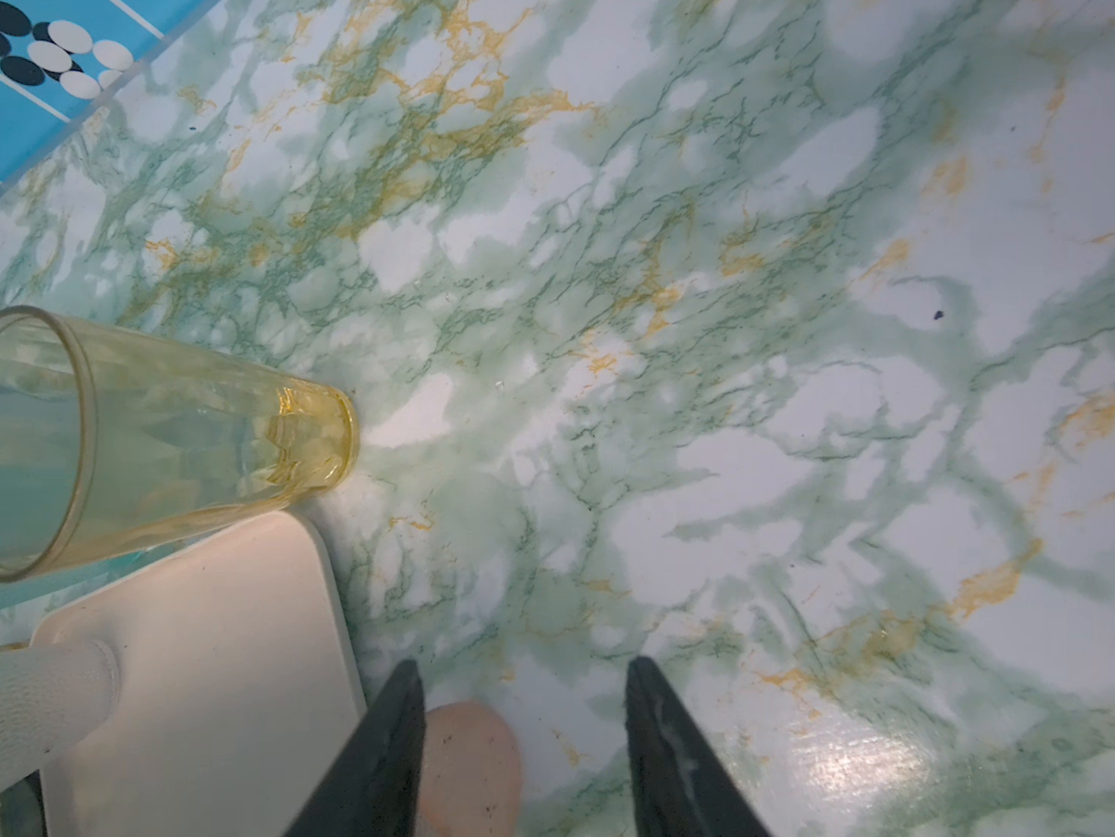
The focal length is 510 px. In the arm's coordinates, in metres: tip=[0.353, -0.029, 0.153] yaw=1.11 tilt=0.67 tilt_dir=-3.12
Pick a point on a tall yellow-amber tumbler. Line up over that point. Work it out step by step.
Tall yellow-amber tumbler: at (117, 439)
Going straight down, the gripper lands at: (627, 549)
Gap right in the image: about -0.139 m
Gap up in the image: about 0.046 m
Image right, in the arm's axes = (cos(yaw), sin(yaw)) = (cos(1.11), sin(1.11)) = (0.445, 0.896)
Image up, in the arm's axes = (-sin(yaw), cos(yaw)) = (-0.896, 0.445)
Move = gap right * image right + gap up * image up = -0.139 * (0.445, 0.896) + 0.046 * (-0.896, 0.445) = (-0.103, -0.104) m
Goal = tip + move = (0.353, -0.029) + (-0.103, -0.104) = (0.250, -0.133) m
Length of the move = sqrt((-0.103)^2 + (-0.104)^2) = 0.146 m
Already lined up (within 0.02 m)? 0.146 >= 0.02, so no
